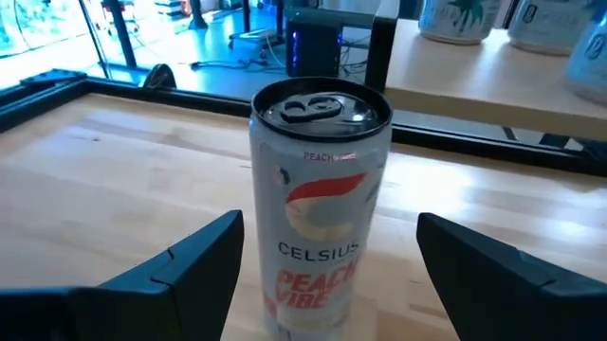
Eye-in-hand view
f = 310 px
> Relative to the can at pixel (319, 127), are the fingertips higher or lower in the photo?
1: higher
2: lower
2
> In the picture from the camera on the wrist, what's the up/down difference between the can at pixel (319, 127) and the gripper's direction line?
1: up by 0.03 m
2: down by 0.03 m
1
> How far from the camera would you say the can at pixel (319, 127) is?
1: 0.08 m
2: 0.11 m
2
